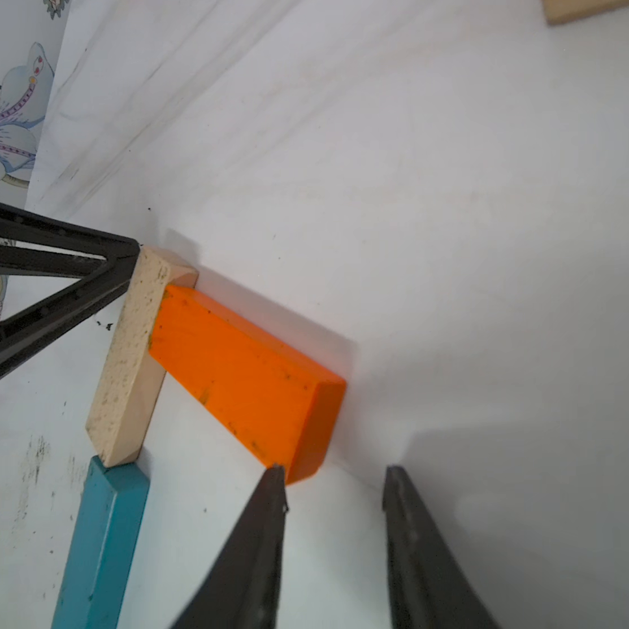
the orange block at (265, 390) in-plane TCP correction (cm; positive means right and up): -1.9, +1.4
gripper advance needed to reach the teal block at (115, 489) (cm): 3.8
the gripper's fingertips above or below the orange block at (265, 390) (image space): below
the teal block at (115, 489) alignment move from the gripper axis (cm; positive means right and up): -8.8, -5.2
